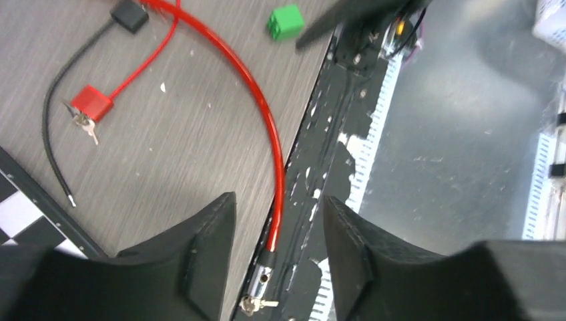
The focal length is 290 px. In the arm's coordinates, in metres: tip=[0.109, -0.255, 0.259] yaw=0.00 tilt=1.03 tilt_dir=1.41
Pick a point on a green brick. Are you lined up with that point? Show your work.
Green brick: at (286, 23)
Going straight down, the gripper lands at: (231, 199)
Gap right in the image ~ 0.065 m
Gap up in the image ~ 0.245 m
Image right, in the arm's axes = (cos(yaw), sin(yaw)) = (cos(0.00), sin(0.00)) = (1.000, 0.000)
Image up, in the arm's axes = (-sin(yaw), cos(yaw)) = (0.000, 1.000)
Move = gap right * image right + gap up * image up = 0.065 * (1.000, 0.000) + 0.245 * (0.000, 1.000) = (0.065, 0.245) m
Target = tip + move = (0.109, -0.255) + (0.065, 0.245) = (0.174, -0.010) m
Distance to move = sqrt(0.065**2 + 0.245**2) = 0.253 m
Lined up (within 0.02 m)? 0.253 >= 0.02, so no
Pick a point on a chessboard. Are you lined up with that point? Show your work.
Chessboard: at (36, 223)
Going straight down, the gripper lands at: (231, 199)
Gap right in the image ~ -0.209 m
Gap up in the image ~ -0.027 m
Image right, in the arm's axes = (cos(yaw), sin(yaw)) = (cos(0.00), sin(0.00)) = (1.000, 0.000)
Image up, in the arm's axes = (-sin(yaw), cos(yaw)) = (0.000, 1.000)
Move = gap right * image right + gap up * image up = -0.209 * (1.000, 0.000) + (-0.027) * (0.000, 1.000) = (-0.209, -0.027) m
Target = tip + move = (0.109, -0.255) + (-0.209, -0.027) = (-0.100, -0.282) m
Distance to move = sqrt((-0.209)**2 + (-0.027)**2) = 0.211 m
Lined up (within 0.02 m)? 0.211 >= 0.02, so no
